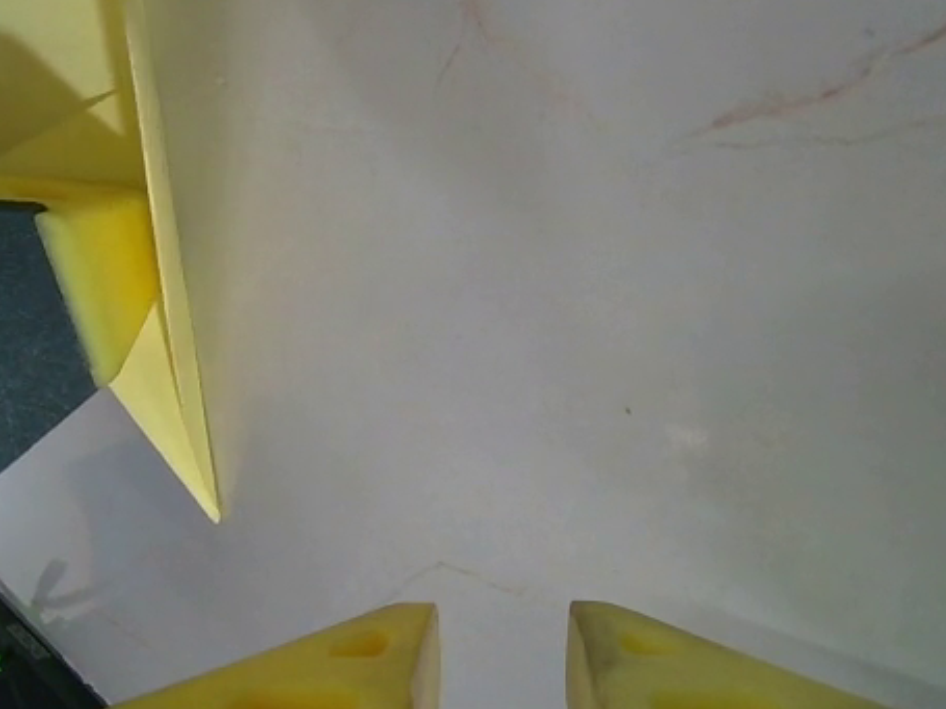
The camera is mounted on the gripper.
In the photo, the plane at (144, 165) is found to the left of the gripper.
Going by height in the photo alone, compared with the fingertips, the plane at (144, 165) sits higher.
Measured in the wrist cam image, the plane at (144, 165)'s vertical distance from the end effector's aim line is 3.1 cm up.
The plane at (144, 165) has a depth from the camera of 16.9 cm.
